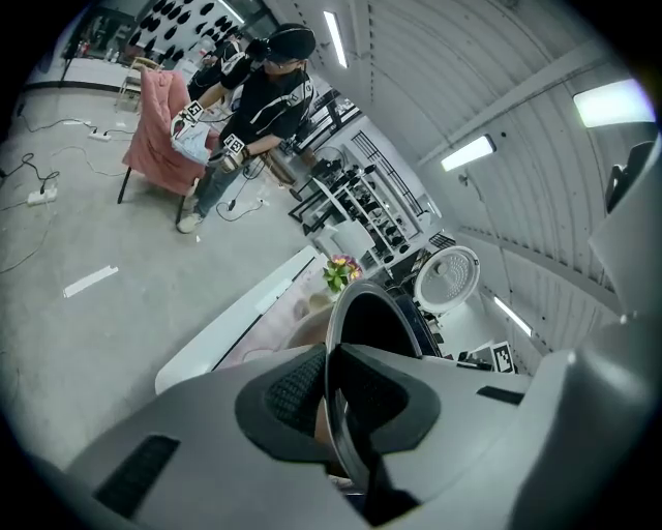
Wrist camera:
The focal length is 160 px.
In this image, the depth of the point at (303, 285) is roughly 43.3 centimeters.
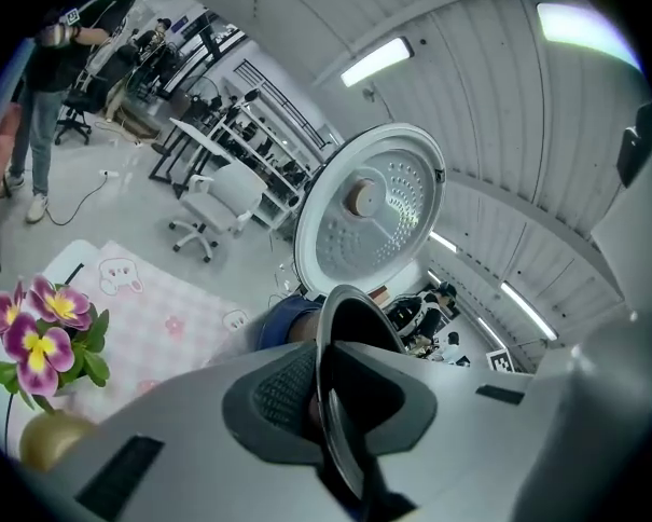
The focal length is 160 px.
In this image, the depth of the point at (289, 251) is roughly 337.2 centimeters.
